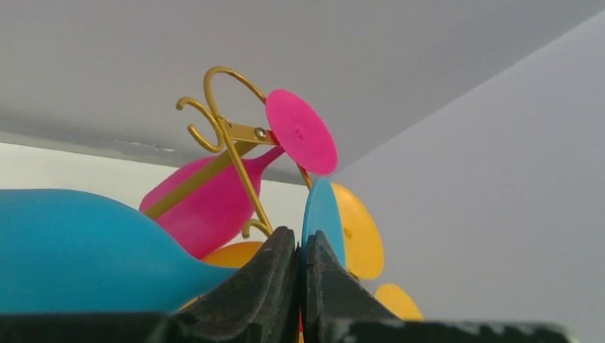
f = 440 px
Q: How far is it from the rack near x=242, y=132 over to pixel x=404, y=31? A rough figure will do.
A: Straight line: 18 inches.
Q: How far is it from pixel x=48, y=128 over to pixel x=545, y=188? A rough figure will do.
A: Straight line: 33 inches.
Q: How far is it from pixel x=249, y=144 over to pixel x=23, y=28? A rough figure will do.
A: Straight line: 12 inches.
